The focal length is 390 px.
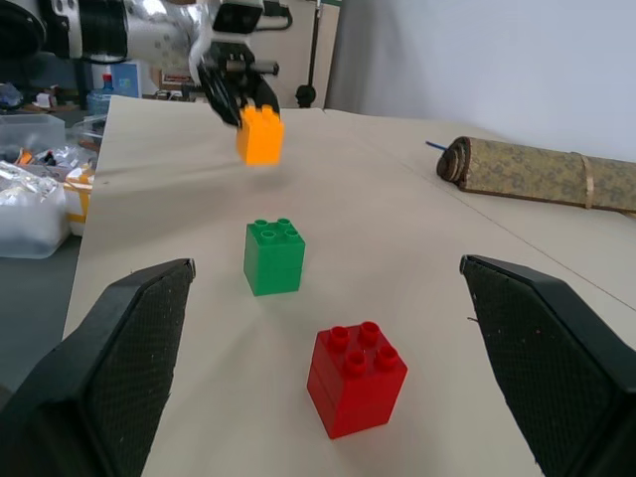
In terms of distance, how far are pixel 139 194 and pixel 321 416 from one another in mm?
277

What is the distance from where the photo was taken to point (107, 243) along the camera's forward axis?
0.291 meters

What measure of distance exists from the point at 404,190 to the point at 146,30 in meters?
0.321

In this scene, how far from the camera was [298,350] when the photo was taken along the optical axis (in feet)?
0.729

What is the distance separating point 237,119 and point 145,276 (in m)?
0.332

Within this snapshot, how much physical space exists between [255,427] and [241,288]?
106 millimetres

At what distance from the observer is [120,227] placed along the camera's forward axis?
1.029ft

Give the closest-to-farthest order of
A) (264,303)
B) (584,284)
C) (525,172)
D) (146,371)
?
(146,371)
(264,303)
(584,284)
(525,172)

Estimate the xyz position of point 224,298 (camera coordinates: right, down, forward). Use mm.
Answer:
(-57, 40, 254)

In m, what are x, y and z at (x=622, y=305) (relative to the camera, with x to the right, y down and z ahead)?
(0.250, 0.055, 0.312)

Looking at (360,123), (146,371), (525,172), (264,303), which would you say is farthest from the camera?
(360,123)

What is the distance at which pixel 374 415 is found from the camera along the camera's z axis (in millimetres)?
179

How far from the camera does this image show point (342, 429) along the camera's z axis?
17.5cm

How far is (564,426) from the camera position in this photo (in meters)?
0.064

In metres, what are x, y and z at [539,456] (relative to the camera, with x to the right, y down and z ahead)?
(0.042, 0.040, 0.071)

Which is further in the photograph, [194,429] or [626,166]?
[626,166]

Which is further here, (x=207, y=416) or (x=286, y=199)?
(x=286, y=199)

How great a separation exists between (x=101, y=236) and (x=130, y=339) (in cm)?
26.7

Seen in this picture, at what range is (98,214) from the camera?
0.326m

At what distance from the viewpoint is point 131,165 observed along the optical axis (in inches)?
16.58

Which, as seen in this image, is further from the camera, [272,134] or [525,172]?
[525,172]

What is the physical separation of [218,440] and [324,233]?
0.208m

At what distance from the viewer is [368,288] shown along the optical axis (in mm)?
286
